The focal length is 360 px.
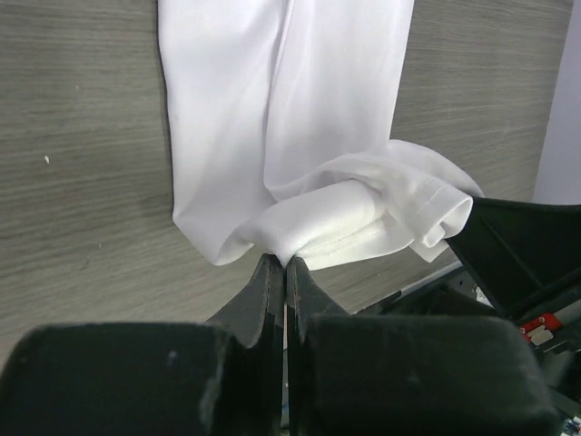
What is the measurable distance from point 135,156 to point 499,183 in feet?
1.447

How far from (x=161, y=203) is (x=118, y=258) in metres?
0.038

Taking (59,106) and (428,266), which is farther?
(428,266)

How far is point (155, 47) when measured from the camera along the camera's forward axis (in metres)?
0.180

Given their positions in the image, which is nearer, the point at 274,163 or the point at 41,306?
the point at 41,306

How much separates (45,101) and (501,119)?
17.54 inches

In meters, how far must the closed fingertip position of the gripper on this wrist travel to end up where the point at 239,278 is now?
0.106

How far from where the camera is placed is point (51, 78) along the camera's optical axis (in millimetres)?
158

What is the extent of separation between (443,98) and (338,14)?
0.151m

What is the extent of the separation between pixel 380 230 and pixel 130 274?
5.53 inches

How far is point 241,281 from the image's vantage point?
250 millimetres

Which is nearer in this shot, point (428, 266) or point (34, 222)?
point (34, 222)

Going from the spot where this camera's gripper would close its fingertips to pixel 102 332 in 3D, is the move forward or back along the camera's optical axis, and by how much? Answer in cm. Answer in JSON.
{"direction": "back", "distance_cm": 11.6}

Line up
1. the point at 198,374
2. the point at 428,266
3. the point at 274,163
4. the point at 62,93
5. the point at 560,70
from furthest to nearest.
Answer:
the point at 560,70 > the point at 428,266 > the point at 274,163 > the point at 62,93 > the point at 198,374

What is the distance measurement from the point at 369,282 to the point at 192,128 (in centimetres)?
22.1

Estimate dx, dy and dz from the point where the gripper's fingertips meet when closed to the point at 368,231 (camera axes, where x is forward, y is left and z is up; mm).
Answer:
(22, -40, 13)

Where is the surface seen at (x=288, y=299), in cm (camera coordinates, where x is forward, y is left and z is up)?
(9.8, 0.1, -2.2)

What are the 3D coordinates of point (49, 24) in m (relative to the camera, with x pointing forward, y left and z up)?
(0.153, 0.105, 0.085)

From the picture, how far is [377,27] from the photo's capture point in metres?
0.263

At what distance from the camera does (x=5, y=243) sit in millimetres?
163

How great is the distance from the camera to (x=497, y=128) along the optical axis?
1.368 feet

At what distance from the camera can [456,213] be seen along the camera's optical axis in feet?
0.623

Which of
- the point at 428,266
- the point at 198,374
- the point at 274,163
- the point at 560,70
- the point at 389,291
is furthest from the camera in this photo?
the point at 560,70

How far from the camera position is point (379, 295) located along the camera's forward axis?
0.356 m

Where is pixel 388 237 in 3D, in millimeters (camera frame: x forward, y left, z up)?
(177, -48, -9)

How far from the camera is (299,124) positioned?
24.1 cm

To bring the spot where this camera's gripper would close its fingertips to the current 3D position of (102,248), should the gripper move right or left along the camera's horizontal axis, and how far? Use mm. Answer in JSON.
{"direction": "left", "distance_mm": 98}
